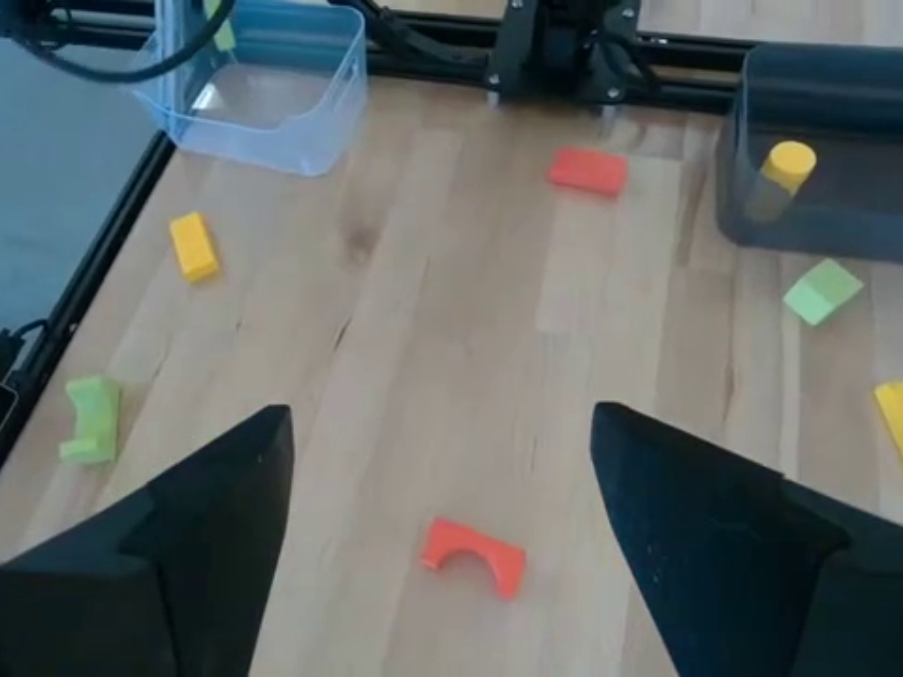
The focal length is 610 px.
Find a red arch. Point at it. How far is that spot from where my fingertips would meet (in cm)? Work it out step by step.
Where the fingertips would meet: pixel (443, 440), depth ~ 10.9 cm
Red arch: pixel (475, 544), depth ~ 38.6 cm
Forward = object depth - fingertip depth = 38.6 - 10.9 = 27.7 cm
Right of the fingertips ~ 4.7 cm
Down from the fingertips ~ 11.3 cm
Straight-line distance = sqrt(forward**2 + right**2 + down**2) = sqrt(27.7**2 + 4.7**2 + 11.3**2) = 30.3 cm
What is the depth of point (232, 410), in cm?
47.9
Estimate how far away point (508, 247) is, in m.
0.51
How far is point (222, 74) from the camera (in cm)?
64.3
